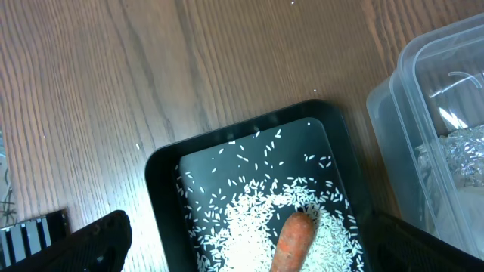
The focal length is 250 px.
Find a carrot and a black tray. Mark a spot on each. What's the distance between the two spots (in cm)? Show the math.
Carrot: pixel (296, 236), depth ≈ 22.1 cm
Black tray: pixel (327, 140), depth ≈ 24.6 cm
Gap in the image plane ≈ 9.4 cm
Depth gap = 24.6 - 22.1 = 2.5 cm
Distance = √(gap in the image plane² + depth gap²) = √(9.4² + 2.5²) = 9.7 cm
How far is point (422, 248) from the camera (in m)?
0.063
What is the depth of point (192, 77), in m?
0.271
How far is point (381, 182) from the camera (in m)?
0.238
